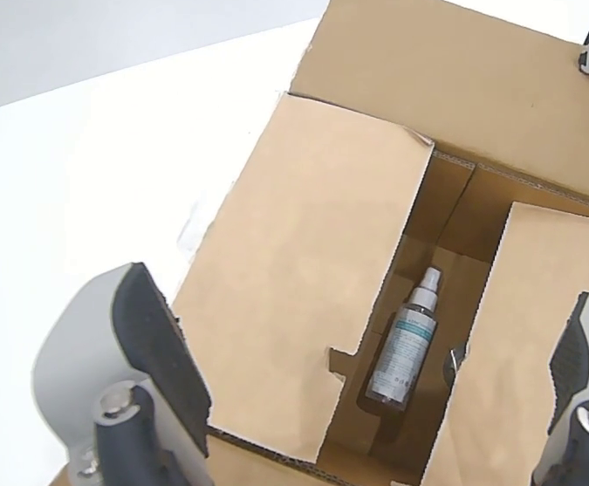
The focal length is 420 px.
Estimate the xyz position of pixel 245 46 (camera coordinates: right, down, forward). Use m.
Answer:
(-0.059, -0.244, 0.553)

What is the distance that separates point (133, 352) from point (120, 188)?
0.44 meters

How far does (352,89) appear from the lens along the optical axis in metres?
0.31

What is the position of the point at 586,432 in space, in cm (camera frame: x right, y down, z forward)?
(5.6, 3.6, 6.9)

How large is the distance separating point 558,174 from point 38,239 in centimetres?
50.5

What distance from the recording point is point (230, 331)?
0.857ft

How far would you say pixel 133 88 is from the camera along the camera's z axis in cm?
54.6

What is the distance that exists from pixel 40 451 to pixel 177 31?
134.1 cm

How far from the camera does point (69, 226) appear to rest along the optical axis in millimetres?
488

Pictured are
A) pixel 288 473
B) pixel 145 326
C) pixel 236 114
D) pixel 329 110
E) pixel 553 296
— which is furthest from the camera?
pixel 236 114

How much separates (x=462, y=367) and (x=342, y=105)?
20.6cm

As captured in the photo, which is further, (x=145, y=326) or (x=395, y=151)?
(x=395, y=151)

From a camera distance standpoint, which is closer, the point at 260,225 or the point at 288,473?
the point at 288,473

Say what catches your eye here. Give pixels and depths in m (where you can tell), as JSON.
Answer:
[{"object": "clear spray bottle", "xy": [403, 345]}, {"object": "box", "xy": [307, 267], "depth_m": 0.269}]

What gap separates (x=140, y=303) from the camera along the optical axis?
108mm

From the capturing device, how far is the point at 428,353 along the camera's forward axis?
1.278 ft

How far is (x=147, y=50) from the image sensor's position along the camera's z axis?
4.619ft

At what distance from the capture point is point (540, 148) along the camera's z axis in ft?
0.92
